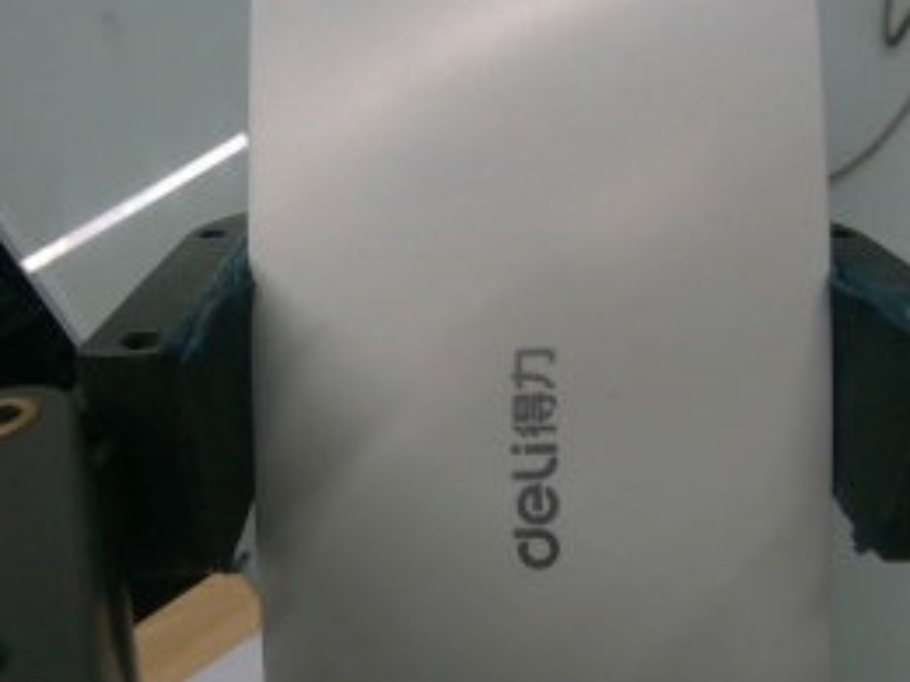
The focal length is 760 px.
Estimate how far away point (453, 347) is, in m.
0.094
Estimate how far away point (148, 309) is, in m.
0.083
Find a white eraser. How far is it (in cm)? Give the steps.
Pixel: (544, 330)
Edge pixels: (257, 314), (827, 314)
Apparent span = 827 − 257 = 570 px
Real span ≈ 7.1 cm
Depth = focal length × real span / apparent span = 760 × 7.1 / 570 = 9.5 cm
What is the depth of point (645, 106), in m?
0.095
